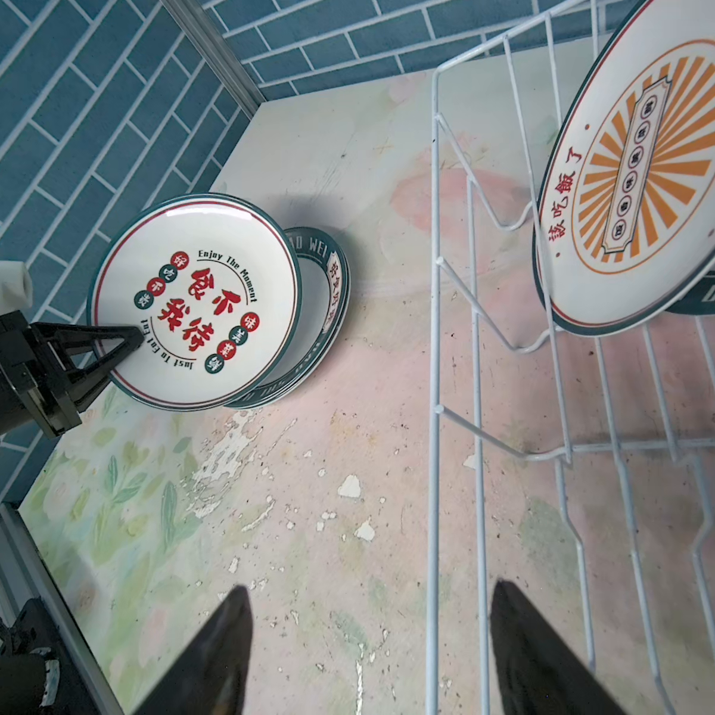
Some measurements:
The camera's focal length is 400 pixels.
Input: How far should the end effector advance along its axis to be level with the white-backed plate at pixel x=199, y=274? Measure in cm.
Output: Counting only the direction the gripper points, the white-backed plate at pixel x=199, y=274 is ahead of the jaw tips by 31.8 cm.
Input: What is the lateral distance, with direction, from the gripper tips to the green-rimmed plate at pixel x=326, y=279? Measure in cm.
Output: The side offset from the fingertips to the green-rimmed plate at pixel x=326, y=279 works out to 3.5 cm left.
Input: How far should I advance the hand so its fingertips are level with the green-rimmed plate at pixel x=326, y=279? Measure in cm.
Output: The forward distance from the fingertips along the gripper's pointing direction to the green-rimmed plate at pixel x=326, y=279 is 35.2 cm.
Input: Gripper needs to go left or right to reach the white-backed plate at pixel x=199, y=274?
Output: Aligning the TCP with the white-backed plate at pixel x=199, y=274 requires a shift to the left.
